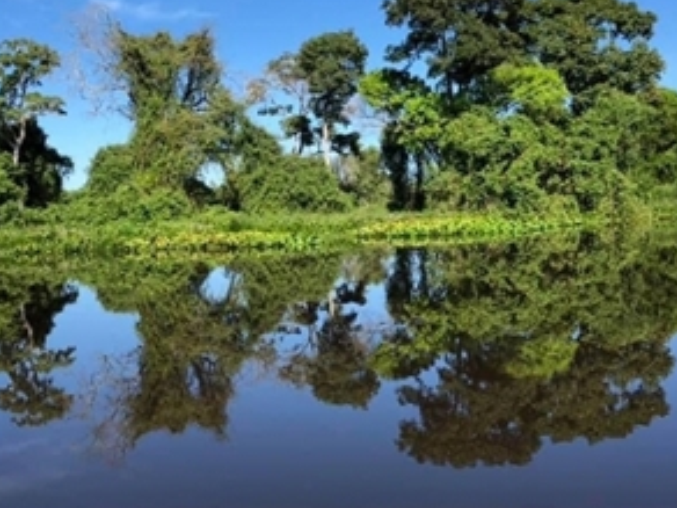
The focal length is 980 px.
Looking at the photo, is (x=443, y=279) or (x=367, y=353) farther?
(x=443, y=279)

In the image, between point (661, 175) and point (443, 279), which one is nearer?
point (443, 279)

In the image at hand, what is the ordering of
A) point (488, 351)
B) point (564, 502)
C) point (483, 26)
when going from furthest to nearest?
point (483, 26) → point (488, 351) → point (564, 502)

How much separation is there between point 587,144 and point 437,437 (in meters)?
25.3

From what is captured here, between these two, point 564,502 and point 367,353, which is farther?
point 367,353

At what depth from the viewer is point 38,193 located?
3000 cm

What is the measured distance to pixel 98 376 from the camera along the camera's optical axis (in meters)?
9.74

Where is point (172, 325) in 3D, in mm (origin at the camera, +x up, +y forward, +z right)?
(-944, 12769, -2178)

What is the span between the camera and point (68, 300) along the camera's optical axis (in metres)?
16.3

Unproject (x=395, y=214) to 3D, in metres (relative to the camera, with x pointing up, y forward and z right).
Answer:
(1.20, 29.69, 1.71)

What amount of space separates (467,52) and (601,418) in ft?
80.7

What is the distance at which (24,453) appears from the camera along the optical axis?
715 cm

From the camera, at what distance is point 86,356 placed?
10924mm

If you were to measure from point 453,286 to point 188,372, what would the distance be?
7273 mm

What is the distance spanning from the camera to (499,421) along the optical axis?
24.6 feet

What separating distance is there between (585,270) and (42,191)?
18563 mm

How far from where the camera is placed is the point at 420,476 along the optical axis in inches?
248

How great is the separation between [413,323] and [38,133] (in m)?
20.7

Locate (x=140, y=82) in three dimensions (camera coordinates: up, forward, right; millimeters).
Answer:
(5468, 30736, -6315)

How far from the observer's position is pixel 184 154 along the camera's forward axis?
3031 cm

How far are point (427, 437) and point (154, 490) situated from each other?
2.11m

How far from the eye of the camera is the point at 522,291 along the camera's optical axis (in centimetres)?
1496

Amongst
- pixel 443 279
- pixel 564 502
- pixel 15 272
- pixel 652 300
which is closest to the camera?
pixel 564 502
